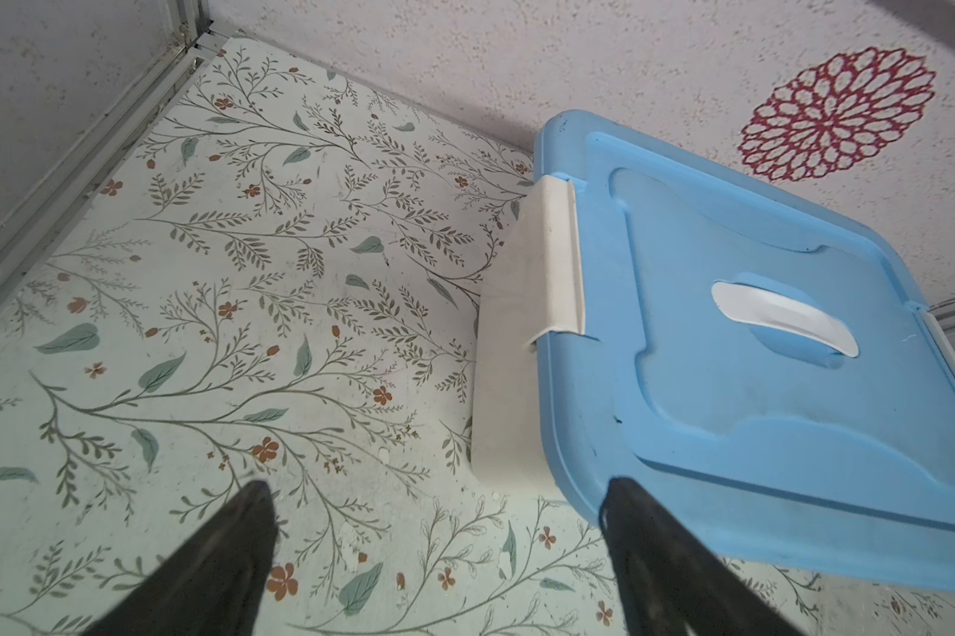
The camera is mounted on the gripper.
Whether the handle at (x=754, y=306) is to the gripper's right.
yes
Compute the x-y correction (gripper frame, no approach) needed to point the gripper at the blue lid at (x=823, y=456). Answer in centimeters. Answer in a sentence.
It's 19.8 cm to the right and 8.6 cm down in the gripper's frame.
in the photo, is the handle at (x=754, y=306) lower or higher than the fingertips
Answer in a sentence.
In the photo, the handle at (x=754, y=306) appears higher than the fingertips.
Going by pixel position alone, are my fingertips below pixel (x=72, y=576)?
No.
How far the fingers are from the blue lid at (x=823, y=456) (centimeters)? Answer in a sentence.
The gap from the gripper tips to the blue lid at (x=823, y=456) is around 23.1 cm.
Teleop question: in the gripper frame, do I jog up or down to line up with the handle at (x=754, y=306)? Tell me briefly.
It's down.
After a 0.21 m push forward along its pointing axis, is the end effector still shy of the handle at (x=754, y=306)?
no
